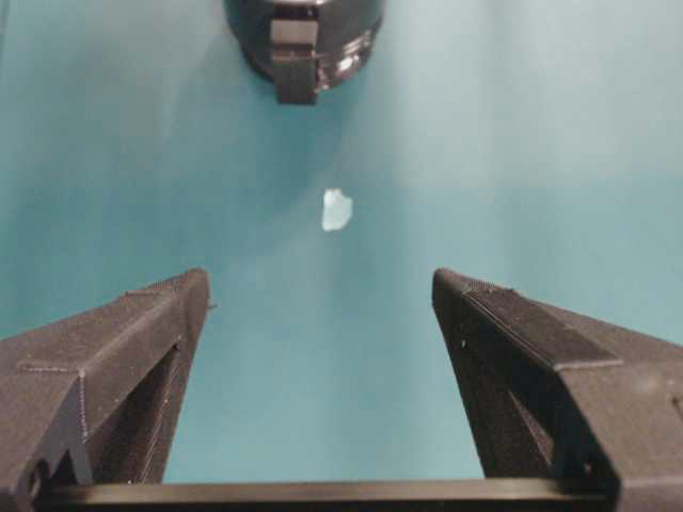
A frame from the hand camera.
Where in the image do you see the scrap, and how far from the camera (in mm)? x=337, y=210, 289 mm
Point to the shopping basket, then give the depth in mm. Not visible.
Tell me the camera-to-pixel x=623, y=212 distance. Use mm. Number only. 288
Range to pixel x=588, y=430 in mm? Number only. 90
